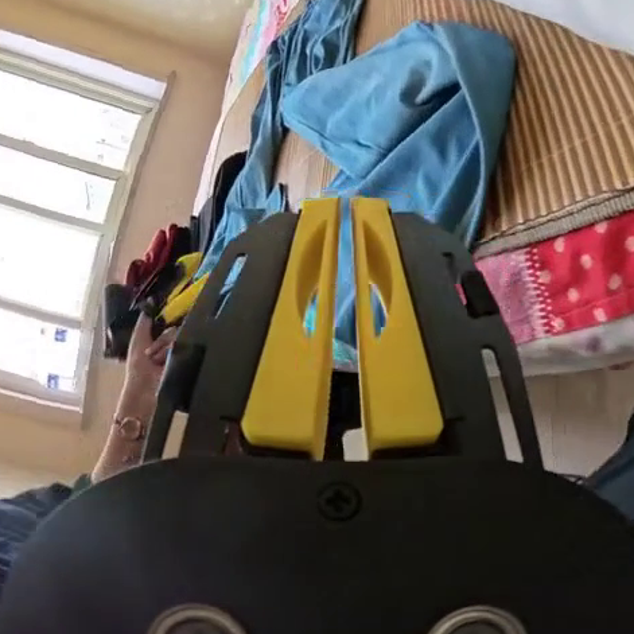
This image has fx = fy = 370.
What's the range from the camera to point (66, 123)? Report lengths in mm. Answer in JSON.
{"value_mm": 1742}
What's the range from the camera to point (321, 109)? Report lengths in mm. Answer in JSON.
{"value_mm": 459}
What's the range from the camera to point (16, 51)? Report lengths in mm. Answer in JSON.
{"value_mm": 1487}
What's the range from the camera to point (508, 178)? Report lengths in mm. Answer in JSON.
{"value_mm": 215}
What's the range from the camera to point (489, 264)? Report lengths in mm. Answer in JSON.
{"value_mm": 225}
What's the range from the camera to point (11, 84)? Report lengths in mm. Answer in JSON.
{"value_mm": 1553}
